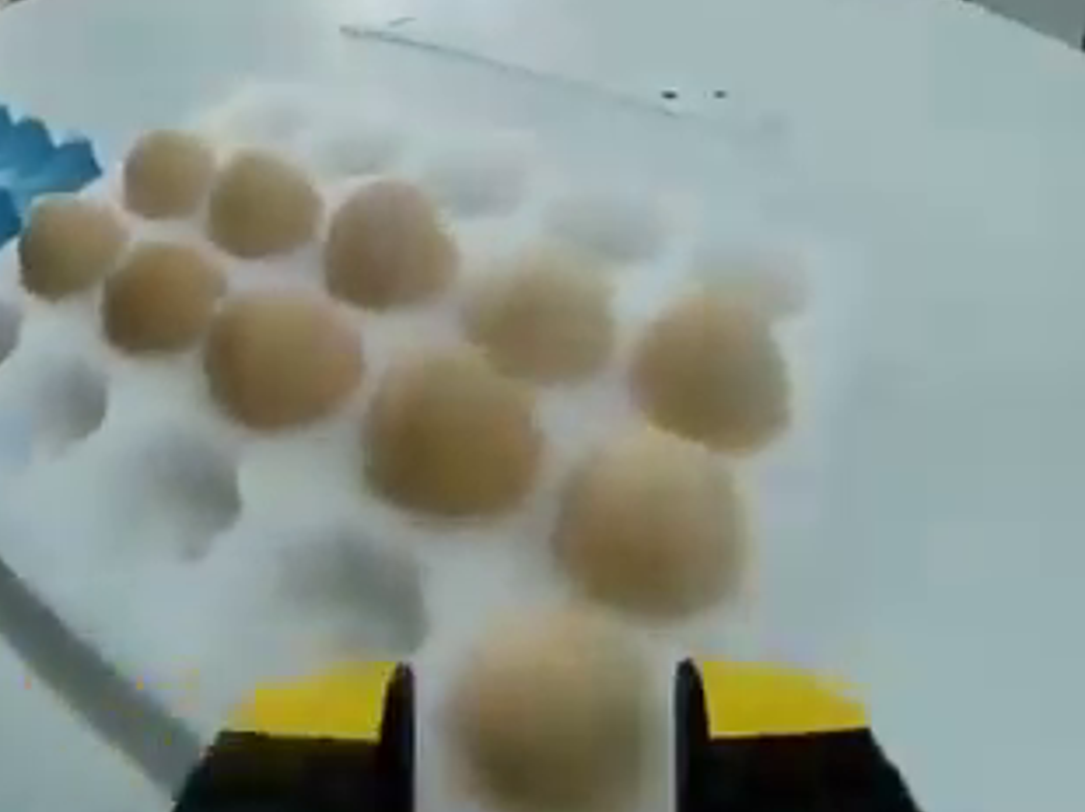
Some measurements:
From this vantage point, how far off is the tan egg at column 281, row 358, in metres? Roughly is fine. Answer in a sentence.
From the viewpoint of this photo, the tan egg at column 281, row 358 is 0.18 metres away.
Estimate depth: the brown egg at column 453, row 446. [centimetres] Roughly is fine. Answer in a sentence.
In this image, the depth of the brown egg at column 453, row 446 is roughly 16 centimetres.
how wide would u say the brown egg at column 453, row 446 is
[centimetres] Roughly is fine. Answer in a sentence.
The brown egg at column 453, row 446 is roughly 4 centimetres across.
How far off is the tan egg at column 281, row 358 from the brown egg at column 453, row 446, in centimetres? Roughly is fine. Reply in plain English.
Straight-line distance, the brown egg at column 453, row 446 to the tan egg at column 281, row 358: 5 centimetres.
